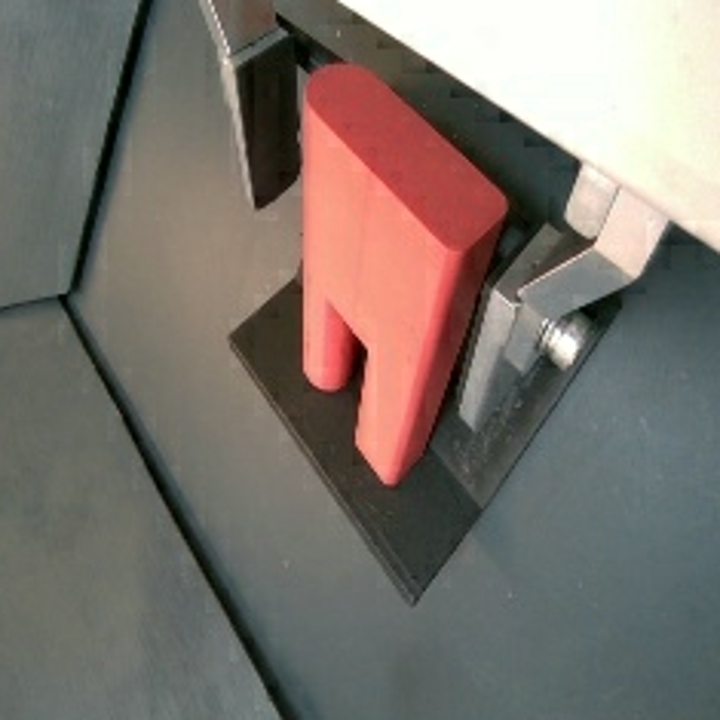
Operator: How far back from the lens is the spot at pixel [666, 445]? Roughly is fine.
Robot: Roughly 16 centimetres
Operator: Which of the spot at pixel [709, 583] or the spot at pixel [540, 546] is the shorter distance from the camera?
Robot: The spot at pixel [709, 583]
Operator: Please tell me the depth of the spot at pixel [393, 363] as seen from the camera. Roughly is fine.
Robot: Roughly 15 centimetres
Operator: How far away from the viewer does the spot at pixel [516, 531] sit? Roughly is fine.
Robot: Roughly 19 centimetres
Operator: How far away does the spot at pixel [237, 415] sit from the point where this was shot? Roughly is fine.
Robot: Roughly 27 centimetres
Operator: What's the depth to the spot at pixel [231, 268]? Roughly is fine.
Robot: Roughly 27 centimetres
